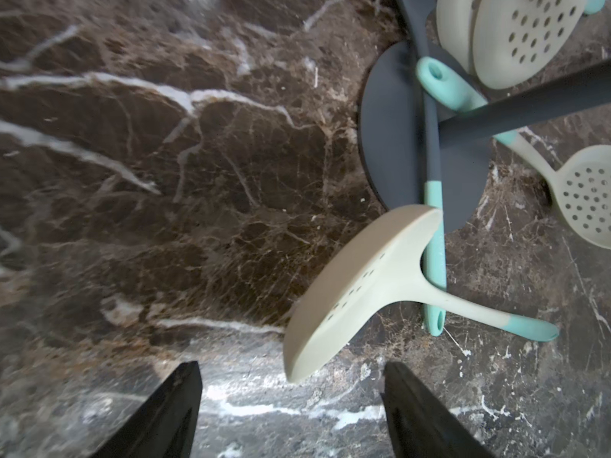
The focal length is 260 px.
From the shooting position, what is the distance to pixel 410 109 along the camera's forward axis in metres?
0.193

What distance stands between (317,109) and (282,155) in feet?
0.127

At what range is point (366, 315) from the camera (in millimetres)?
159

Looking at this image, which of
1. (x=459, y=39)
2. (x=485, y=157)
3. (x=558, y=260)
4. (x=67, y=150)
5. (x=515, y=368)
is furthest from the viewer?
(x=558, y=260)

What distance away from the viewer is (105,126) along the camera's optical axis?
113 millimetres

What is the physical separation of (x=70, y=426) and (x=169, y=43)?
0.570ft

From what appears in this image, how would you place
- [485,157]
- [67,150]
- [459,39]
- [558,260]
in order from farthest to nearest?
[558,260], [485,157], [459,39], [67,150]

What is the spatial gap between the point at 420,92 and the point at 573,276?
28.4 cm

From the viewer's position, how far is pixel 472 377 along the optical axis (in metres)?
0.227

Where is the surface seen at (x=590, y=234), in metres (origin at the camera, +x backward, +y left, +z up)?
(-0.284, -0.295, -0.006)

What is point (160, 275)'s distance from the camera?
0.402 ft

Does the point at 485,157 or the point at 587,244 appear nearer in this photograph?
the point at 485,157

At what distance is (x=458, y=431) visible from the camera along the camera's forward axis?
0.064 m

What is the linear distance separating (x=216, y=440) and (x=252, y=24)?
21.6cm

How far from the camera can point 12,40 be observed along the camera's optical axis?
9.9 cm

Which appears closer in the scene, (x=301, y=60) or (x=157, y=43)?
(x=157, y=43)

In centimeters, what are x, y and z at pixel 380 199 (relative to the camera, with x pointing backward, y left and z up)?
(-18.2, -5.1, 1.9)

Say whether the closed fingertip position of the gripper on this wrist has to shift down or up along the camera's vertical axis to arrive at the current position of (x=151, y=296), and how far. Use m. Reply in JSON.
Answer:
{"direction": "up", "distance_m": 0.019}

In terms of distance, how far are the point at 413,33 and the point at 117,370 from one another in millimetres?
267

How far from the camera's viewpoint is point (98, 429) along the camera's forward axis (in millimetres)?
110

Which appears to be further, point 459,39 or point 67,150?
point 459,39

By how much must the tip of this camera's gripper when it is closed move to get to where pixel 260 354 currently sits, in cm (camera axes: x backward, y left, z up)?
(-4.9, 2.0, -1.7)

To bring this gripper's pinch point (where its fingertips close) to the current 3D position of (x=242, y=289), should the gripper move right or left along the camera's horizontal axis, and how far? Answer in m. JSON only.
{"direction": "left", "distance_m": 0.030}

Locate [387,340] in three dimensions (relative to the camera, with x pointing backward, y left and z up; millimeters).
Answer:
(-186, -57, -74)

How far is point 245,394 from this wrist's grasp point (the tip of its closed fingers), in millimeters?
64

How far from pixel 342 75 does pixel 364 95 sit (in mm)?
19

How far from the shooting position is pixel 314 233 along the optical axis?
16.1cm
